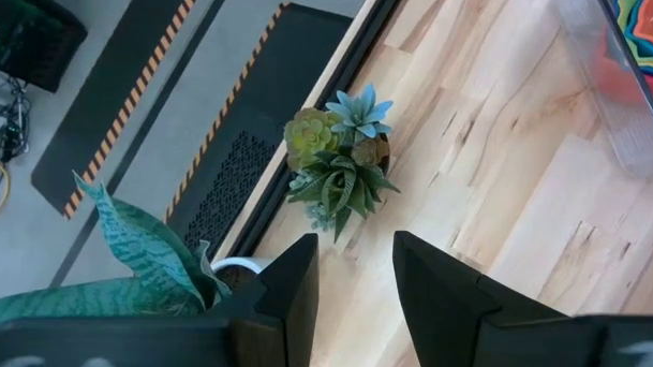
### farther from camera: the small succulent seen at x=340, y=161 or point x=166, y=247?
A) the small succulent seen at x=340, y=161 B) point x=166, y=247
A)

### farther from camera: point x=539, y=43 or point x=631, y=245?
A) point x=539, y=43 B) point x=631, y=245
A)

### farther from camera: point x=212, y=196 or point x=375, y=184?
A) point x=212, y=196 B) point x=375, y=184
A)

